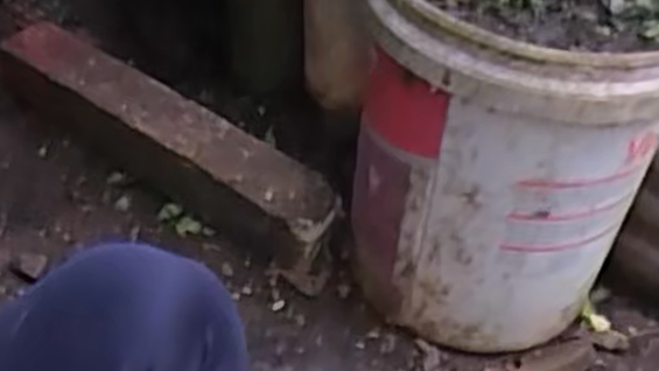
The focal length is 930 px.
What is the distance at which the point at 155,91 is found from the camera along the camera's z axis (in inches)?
43.85

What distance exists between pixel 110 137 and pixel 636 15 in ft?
1.997

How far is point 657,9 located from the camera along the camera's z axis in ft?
2.679

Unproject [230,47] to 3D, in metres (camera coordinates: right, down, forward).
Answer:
(-0.131, -0.183, 1.232)

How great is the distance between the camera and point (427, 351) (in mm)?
957

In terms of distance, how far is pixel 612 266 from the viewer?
105.4cm

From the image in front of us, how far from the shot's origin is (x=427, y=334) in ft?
3.151

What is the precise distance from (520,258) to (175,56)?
0.633 m

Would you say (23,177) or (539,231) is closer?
(539,231)

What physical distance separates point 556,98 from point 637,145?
0.341 feet

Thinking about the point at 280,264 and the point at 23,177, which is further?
the point at 23,177

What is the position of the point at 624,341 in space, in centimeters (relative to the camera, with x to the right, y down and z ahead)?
(31.0, 16.3, 98.0)

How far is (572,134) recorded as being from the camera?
76.3 cm

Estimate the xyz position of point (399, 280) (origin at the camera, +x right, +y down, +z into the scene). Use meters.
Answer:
(0.071, 0.096, 0.941)

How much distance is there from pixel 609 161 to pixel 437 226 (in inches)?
6.57

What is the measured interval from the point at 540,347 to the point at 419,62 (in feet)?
1.189

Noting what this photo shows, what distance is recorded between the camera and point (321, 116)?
3.798 feet

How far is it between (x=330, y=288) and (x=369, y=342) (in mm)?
82

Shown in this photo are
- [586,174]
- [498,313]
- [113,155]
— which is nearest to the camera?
[586,174]

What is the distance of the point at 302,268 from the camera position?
39.63 inches

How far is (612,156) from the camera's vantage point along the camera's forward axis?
79.6 centimetres

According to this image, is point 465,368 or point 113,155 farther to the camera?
point 113,155

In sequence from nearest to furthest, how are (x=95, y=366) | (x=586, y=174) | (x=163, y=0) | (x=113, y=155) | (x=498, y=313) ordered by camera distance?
(x=95, y=366)
(x=586, y=174)
(x=498, y=313)
(x=113, y=155)
(x=163, y=0)
